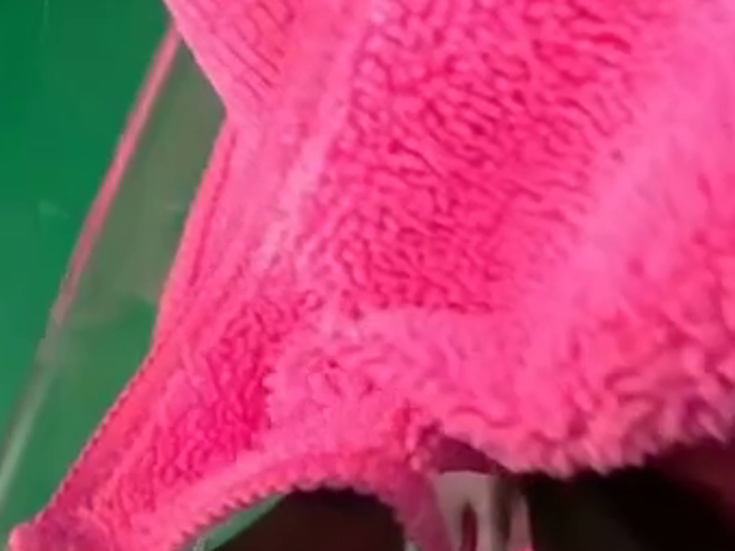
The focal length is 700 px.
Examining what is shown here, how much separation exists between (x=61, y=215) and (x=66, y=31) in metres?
0.048

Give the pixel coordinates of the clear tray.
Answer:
[94,289]

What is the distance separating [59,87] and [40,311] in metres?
0.062

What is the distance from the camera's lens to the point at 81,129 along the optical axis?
0.190 meters

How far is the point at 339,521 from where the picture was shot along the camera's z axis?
6.7 cm

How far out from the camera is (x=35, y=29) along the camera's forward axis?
190 mm

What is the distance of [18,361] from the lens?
207mm

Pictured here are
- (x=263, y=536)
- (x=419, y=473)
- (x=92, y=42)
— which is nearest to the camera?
(x=263, y=536)

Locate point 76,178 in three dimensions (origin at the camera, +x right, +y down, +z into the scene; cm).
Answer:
(-7.8, -2.6, 19.3)

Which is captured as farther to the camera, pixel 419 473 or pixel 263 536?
pixel 419 473

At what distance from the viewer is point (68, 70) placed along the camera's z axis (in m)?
0.189

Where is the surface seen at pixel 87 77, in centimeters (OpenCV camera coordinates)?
(-7.3, -5.2, 18.7)

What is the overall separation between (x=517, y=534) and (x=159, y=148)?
130mm

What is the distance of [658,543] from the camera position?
0.063 meters

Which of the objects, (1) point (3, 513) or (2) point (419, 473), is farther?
(1) point (3, 513)

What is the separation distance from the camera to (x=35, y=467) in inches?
8.22

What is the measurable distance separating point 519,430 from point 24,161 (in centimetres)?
16.6

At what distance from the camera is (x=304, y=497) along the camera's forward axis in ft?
0.241
